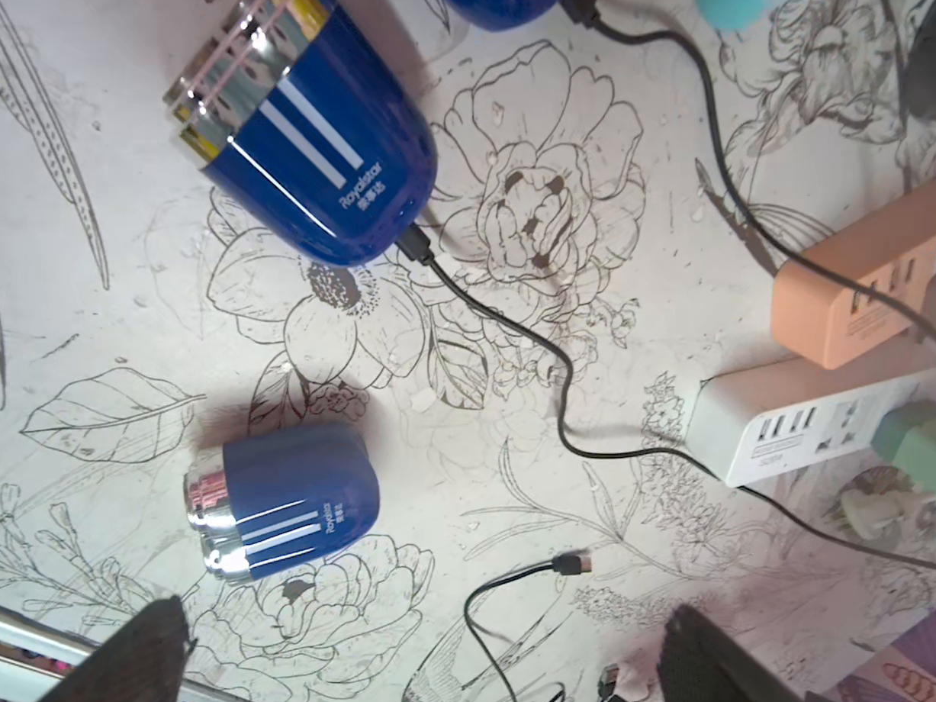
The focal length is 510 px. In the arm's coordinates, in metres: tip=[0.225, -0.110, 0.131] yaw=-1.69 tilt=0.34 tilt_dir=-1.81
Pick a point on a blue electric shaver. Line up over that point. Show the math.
Blue electric shaver: pixel (284, 507)
Going straight down, the gripper lands at: (318, 327)
Error right in the image: about -0.022 m
Error up in the image: about -0.048 m
Image right, in the arm's axes = (cos(yaw), sin(yaw)) = (cos(-1.69), sin(-1.69)) = (-0.119, -0.993)
Image up, in the arm's axes = (-sin(yaw), cos(yaw)) = (0.993, -0.119)
Move = error right * image right + error up * image up = -0.022 * (-0.119, -0.993) + (-0.048) * (0.993, -0.119) = (-0.045, 0.028) m
Target = tip + move = (0.225, -0.110) + (-0.045, 0.028) = (0.180, -0.082) m
Length of the move = sqrt((-0.045)^2 + 0.028^2) = 0.053 m
Lined up to begin with (within 0.02 m)? 0.053 >= 0.02, so no
